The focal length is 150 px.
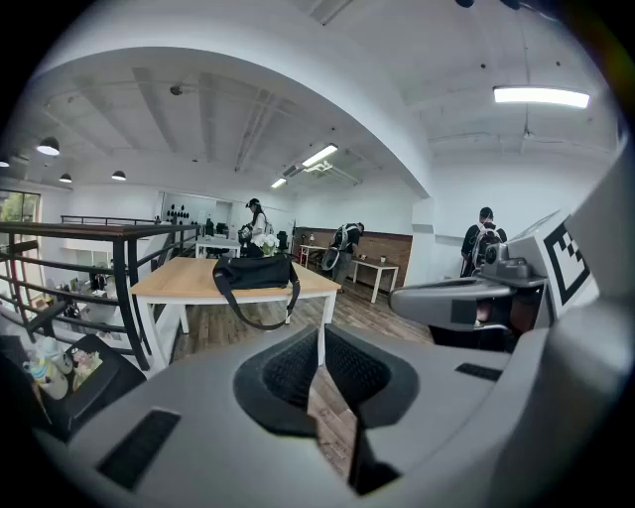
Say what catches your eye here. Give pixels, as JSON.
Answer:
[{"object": "counter", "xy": [179, 282]}]

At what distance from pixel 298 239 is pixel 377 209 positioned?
3370 millimetres

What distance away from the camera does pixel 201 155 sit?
3.947m

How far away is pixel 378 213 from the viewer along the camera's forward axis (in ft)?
11.161

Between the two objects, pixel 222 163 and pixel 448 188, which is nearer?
pixel 448 188

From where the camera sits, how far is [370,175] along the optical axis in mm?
3575

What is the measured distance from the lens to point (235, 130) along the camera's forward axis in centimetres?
292.9

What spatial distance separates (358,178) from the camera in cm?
385.1

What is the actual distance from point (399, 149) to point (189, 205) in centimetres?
702.6

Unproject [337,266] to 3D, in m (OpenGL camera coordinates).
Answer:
(0.399, -0.290, -2.995)

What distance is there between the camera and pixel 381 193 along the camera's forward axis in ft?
10.963

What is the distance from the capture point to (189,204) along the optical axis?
4.766 m

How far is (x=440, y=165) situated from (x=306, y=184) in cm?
436.0

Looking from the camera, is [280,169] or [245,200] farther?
[245,200]

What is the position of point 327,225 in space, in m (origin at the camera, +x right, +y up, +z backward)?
(0.313, 0.844, -4.713)

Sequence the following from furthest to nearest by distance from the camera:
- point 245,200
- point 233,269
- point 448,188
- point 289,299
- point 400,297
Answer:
point 245,200 → point 448,188 → point 289,299 → point 233,269 → point 400,297

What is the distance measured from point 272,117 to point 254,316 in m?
3.766

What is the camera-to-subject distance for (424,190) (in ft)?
6.818
